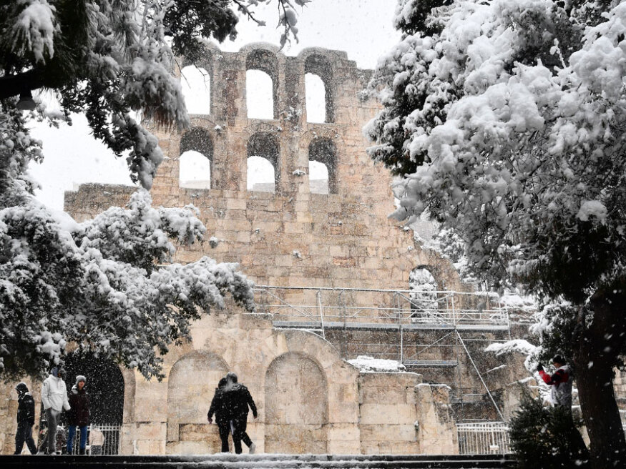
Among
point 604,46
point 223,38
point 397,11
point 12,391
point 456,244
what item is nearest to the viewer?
point 604,46

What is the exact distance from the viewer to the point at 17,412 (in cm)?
1375

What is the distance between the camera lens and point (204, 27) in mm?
8295

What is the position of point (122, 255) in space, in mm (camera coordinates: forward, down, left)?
(12044, 350, 3153)

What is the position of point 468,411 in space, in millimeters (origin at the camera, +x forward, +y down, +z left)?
(19333, 4643, -4066)

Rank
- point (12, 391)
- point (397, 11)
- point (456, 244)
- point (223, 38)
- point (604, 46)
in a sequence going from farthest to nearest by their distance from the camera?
point (456, 244) → point (12, 391) → point (397, 11) → point (223, 38) → point (604, 46)

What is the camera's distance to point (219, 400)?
1150 cm

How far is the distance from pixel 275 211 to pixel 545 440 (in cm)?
1444

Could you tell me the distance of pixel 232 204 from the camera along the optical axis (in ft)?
71.8

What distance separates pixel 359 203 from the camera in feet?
74.7

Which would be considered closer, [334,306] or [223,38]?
[223,38]

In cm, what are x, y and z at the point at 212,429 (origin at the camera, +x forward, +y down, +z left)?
(1528, 408, 211)

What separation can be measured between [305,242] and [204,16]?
46.1 feet

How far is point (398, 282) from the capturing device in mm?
22197

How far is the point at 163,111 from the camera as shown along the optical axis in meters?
7.09

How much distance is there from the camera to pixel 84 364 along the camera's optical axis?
18413 millimetres

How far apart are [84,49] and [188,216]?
6.44m

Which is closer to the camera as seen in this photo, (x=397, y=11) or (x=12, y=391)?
(x=397, y=11)

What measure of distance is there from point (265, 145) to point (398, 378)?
10.6 m

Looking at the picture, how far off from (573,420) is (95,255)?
670 cm

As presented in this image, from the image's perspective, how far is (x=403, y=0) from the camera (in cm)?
1088

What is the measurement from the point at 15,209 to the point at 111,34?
11.3 feet

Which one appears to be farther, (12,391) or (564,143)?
(12,391)
